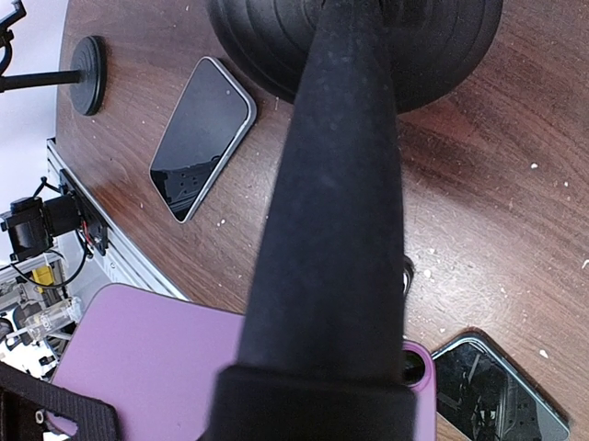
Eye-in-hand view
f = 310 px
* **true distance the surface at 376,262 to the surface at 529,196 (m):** 0.16
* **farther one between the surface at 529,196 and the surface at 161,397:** surface at 529,196
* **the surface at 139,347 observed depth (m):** 0.10
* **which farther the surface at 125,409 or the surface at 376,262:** surface at 125,409
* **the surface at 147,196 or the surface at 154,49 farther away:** surface at 147,196
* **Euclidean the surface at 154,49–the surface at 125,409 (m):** 0.30
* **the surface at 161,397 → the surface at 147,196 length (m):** 0.27
